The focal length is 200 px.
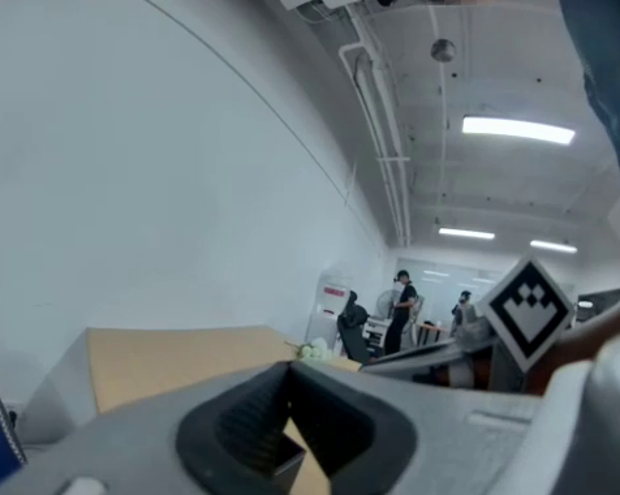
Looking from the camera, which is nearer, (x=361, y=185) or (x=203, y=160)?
(x=203, y=160)

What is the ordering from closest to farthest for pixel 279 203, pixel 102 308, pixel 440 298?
pixel 102 308
pixel 279 203
pixel 440 298

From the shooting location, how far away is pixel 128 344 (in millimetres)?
433

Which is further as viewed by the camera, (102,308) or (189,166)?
(189,166)

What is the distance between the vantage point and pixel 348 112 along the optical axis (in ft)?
7.427

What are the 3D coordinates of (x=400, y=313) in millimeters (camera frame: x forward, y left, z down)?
(3089, -1533, 1064)

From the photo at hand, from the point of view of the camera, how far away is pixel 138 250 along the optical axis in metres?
0.567

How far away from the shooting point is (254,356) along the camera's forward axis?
709 mm

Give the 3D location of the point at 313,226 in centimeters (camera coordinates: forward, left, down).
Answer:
(167.6, -2.9, -18.3)

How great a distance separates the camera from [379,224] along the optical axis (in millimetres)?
3898

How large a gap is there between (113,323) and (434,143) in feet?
13.469

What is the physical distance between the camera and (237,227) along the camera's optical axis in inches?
39.00

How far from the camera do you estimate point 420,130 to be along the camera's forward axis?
2.688 metres

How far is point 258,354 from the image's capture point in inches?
28.86

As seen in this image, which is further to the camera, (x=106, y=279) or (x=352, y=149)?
(x=352, y=149)

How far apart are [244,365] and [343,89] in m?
2.849

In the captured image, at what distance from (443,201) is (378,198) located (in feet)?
5.566

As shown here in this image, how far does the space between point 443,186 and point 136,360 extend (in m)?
4.947

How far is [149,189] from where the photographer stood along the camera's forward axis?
0.586m

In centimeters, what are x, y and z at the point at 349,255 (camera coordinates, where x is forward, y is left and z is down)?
(252.6, -51.0, 10.5)

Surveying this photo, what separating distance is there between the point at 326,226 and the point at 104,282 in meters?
1.694

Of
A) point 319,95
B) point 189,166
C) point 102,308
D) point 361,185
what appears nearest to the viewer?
point 102,308

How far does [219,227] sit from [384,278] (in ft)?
15.135
